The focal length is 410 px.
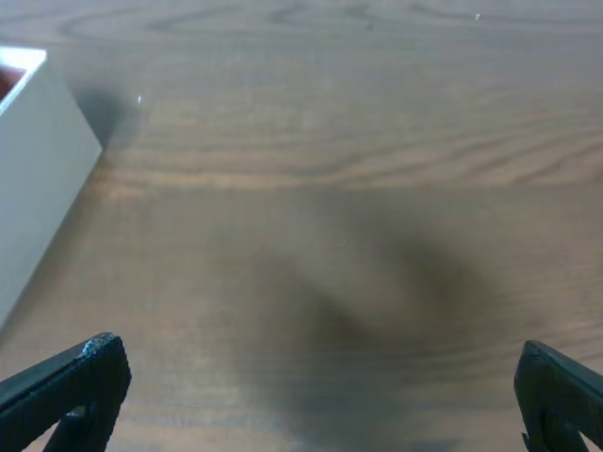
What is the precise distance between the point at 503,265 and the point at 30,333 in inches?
12.45

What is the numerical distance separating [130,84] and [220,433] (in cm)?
33.4

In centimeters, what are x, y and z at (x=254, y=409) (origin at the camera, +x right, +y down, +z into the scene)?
(-2.6, 10.5, 23.3)

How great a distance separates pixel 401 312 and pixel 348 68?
0.263 meters

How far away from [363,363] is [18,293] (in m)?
0.231

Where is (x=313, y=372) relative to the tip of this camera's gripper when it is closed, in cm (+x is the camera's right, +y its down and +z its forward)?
(0.4, 5.3, 14.9)

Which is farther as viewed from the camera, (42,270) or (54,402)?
(42,270)

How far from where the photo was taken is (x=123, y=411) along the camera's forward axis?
235 mm

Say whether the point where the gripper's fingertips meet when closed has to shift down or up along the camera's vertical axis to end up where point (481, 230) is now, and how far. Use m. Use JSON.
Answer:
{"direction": "up", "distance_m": 0.031}

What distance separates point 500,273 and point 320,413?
0.505 feet

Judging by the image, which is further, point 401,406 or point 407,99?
point 407,99

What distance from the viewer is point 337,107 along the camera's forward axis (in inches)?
14.92

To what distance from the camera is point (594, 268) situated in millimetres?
277

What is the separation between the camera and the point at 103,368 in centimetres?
9.0

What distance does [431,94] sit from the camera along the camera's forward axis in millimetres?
386

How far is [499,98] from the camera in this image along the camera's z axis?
381 mm

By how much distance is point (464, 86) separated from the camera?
1.291 feet

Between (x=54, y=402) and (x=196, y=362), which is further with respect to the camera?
(x=196, y=362)

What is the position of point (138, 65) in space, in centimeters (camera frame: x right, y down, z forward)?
(-16.7, -16.5, 42.2)

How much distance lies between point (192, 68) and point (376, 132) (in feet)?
0.664

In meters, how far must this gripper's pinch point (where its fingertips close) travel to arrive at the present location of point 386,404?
0.160

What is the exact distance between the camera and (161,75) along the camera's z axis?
412 millimetres

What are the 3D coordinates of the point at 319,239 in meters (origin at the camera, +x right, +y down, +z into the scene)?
(0.014, 0.010, 0.297)

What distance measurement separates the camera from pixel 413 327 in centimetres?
25.8

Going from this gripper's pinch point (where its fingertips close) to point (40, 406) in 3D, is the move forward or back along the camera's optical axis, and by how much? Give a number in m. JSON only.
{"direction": "back", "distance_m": 0.023}

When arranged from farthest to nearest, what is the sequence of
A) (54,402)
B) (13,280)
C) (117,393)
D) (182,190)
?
(182,190) → (13,280) → (117,393) → (54,402)

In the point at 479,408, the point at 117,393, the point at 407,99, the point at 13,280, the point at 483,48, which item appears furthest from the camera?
the point at 483,48
